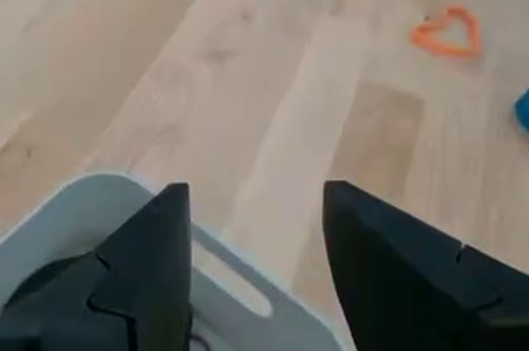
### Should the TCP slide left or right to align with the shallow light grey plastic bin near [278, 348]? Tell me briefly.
Looks like right.

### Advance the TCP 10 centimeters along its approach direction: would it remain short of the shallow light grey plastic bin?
No.

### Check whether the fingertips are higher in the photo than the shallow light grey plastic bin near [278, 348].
Yes.

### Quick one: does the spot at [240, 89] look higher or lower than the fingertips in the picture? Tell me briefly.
The spot at [240, 89] is higher in the picture.

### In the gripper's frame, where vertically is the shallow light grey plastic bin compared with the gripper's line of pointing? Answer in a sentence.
The shallow light grey plastic bin is 12.2 centimeters down.

